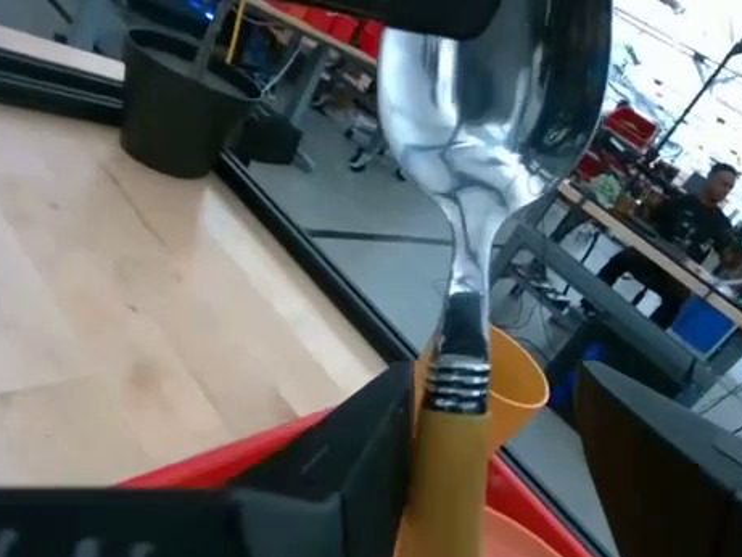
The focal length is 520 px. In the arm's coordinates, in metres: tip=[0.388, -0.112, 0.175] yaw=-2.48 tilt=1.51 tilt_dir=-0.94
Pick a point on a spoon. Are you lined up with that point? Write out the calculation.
Spoon: at (465, 210)
Where the gripper would land if lowered vertically: below the picture
Offset right in the picture ≈ -0.021 m
Offset up in the picture ≈ 0.014 m
Picture right, in the arm's axes = (cos(yaw), sin(yaw)) = (cos(-2.48), sin(-2.48)) = (-0.789, -0.614)
Picture up, in the arm's axes = (-sin(yaw), cos(yaw)) = (0.614, -0.789)
Move = offset right × picture right + offset up × picture up = -0.021 × (-0.789, -0.614) + 0.014 × (0.614, -0.789) = (0.025, 0.002) m
Goal = tip + move = (0.388, -0.112) + (0.025, 0.002) = (0.413, -0.110) m
Distance to move = √(0.025² + 0.002²) = 0.025 m
Lined up (within 0.02 m)? 0.025 ≥ 0.02, so no
